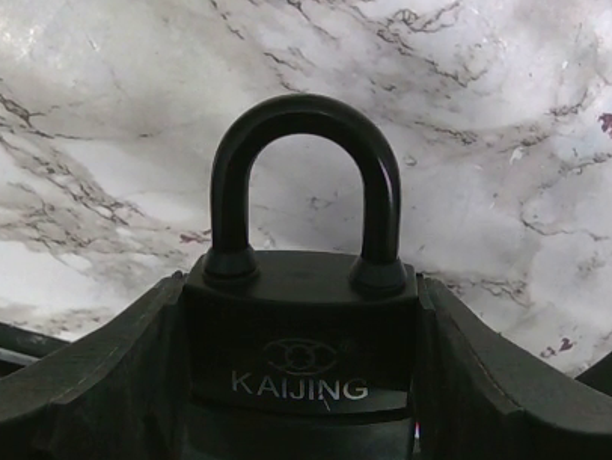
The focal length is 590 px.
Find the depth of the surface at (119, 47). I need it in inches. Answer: 8.9 inches
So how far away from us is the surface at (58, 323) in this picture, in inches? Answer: 11.1 inches
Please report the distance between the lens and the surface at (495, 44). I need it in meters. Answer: 0.246 meters
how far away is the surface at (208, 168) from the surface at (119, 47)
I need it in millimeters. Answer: 60 millimeters
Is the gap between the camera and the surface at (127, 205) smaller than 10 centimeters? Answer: no
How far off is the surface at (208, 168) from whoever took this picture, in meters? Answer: 0.255 meters
